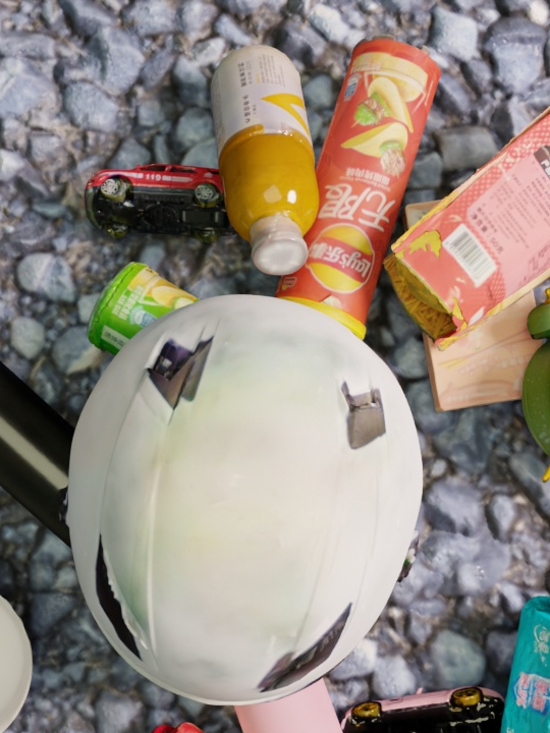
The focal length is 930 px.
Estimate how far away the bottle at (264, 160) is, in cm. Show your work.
Opposite edges: (253, 44), (280, 275)
Real size parallel to the image plane ≈ 16.4 cm
Apparent size = √((280 - 253)² + (275 - 44)²) = 233 px
Depth = focal length × real size / apparent size = 930 × 16.4 / 233 = 65.5 cm
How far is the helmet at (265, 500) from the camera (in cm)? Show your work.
Opposite edges: (242, 293), (242, 703)
Real size parallel to the image plane ≈ 24.2 cm
Apparent size = 703 - 293 = 410 px
Depth = focal length × real size / apparent size = 930 × 24.2 / 410 = 54.9 cm
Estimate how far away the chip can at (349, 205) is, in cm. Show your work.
Opposite edges: (399, 42), (320, 312)
Real size parallel to the image plane ≈ 20.5 cm
Apparent size = √((399 - 320)² + (312 - 42)²) = 281 px
Depth = focal length × real size / apparent size = 930 × 20.5 / 281 = 67.8 cm
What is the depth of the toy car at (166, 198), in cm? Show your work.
Opposite edges: (84, 200), (225, 206)
Real size parallel to the image plane ≈ 10.6 cm
Apparent size = √((225 - 84)² + (206 - 200)²) = 141 px
Depth = focal length × real size / apparent size = 930 × 10.6 / 141 = 69.9 cm
